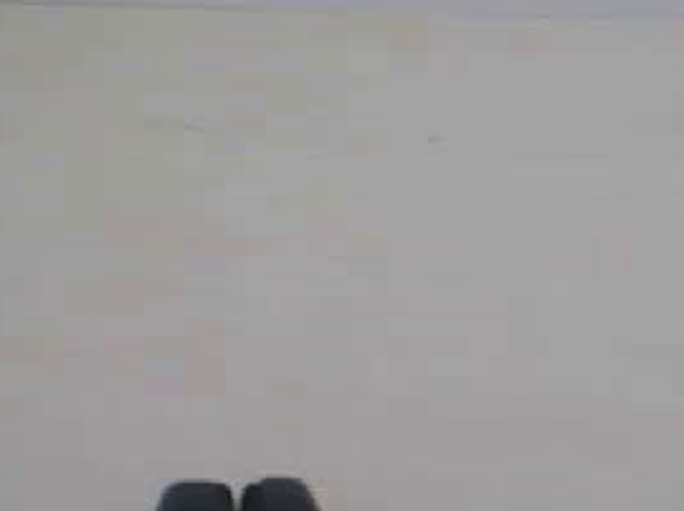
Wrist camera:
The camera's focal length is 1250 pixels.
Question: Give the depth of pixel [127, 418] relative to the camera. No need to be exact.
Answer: approximately 40 centimetres

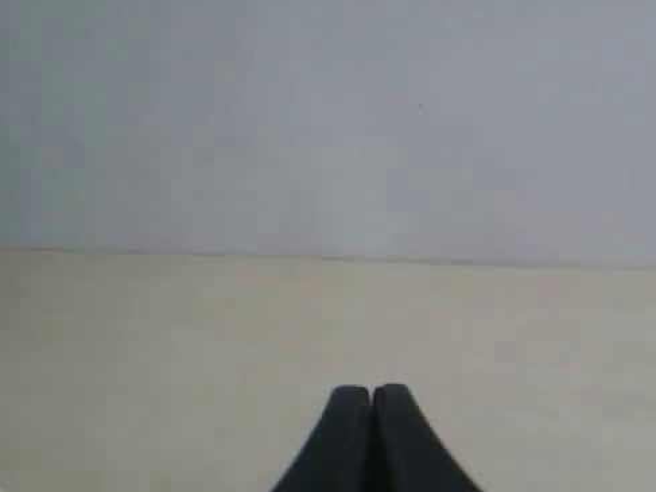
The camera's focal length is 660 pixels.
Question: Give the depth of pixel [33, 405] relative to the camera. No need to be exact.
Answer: approximately 63 centimetres

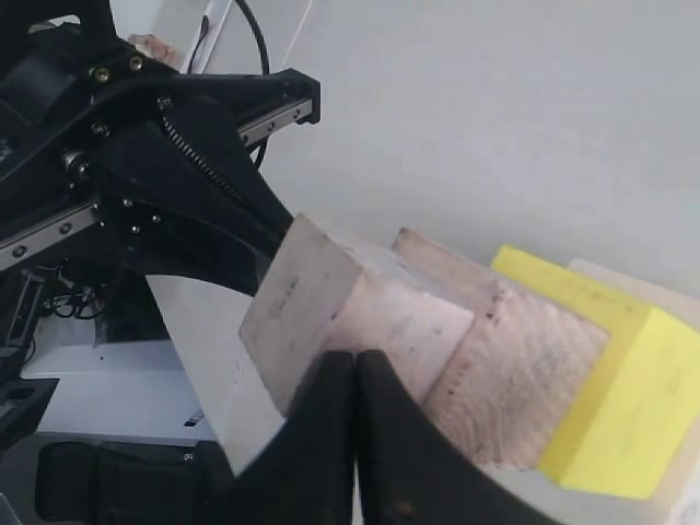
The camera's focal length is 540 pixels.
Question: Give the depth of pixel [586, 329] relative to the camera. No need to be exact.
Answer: approximately 15 centimetres

